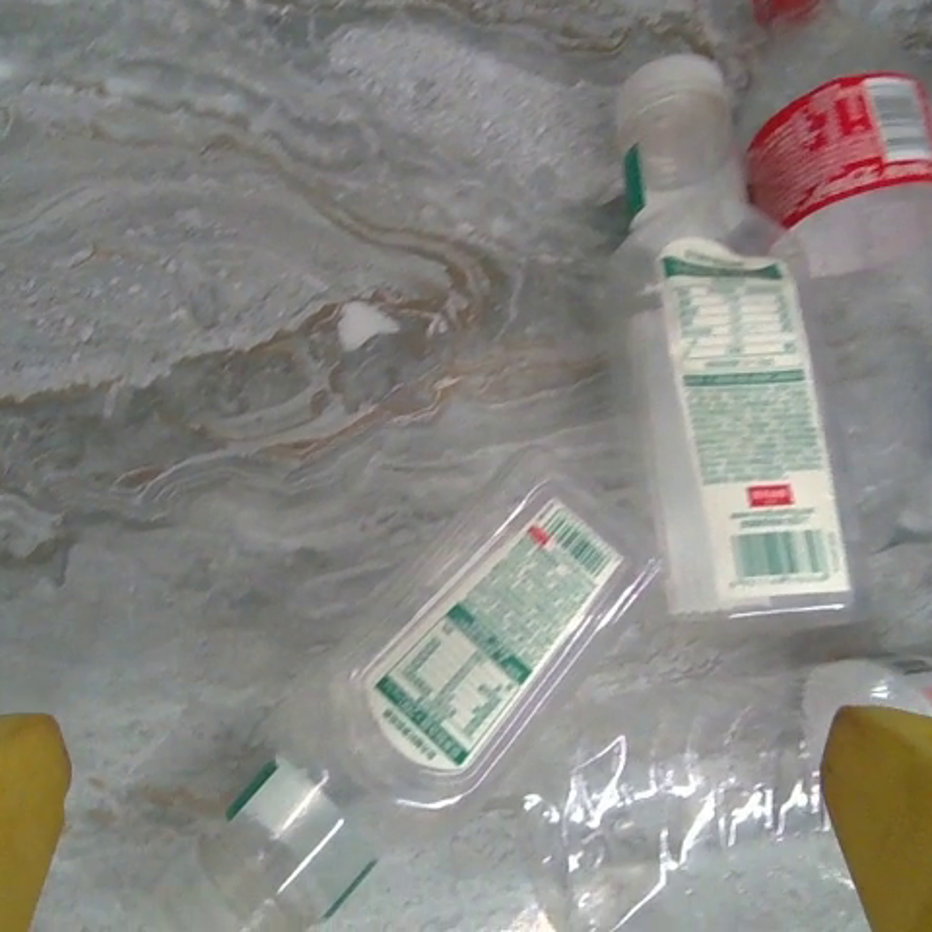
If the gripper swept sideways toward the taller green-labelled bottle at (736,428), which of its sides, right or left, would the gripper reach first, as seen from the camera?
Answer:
left
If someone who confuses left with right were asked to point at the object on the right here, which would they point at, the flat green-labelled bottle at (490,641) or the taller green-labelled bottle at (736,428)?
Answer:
the flat green-labelled bottle
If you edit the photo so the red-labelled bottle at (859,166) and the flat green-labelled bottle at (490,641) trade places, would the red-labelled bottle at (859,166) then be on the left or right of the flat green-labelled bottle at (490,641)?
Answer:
left
